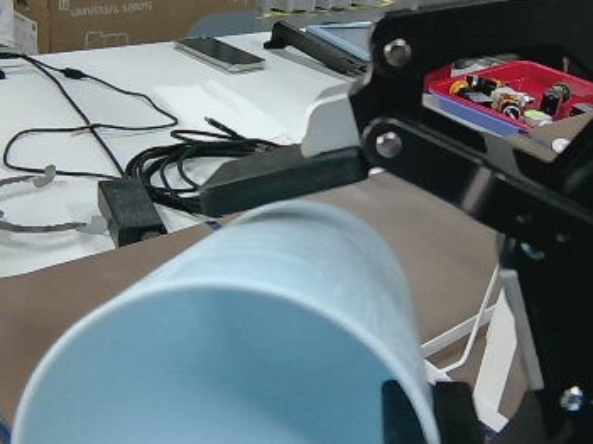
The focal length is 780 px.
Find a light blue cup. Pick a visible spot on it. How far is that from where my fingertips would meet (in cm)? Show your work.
Where the fingertips would meet: at (438, 429), depth ≈ 16.0 cm
Light blue cup: at (225, 380), depth ≈ 18.9 cm
Forward = object depth - fingertip depth = 18.9 - 16.0 = 2.9 cm
Right of the fingertips ≈ -4.9 cm
Down from the fingertips ≈ -0.1 cm
Distance = sqrt(forward^2 + right^2 + down^2) = sqrt(2.9^2 + (-4.9)^2 + (-0.1)^2) = 5.7 cm
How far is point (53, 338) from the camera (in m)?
0.536
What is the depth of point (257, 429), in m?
0.185
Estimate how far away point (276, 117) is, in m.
1.154
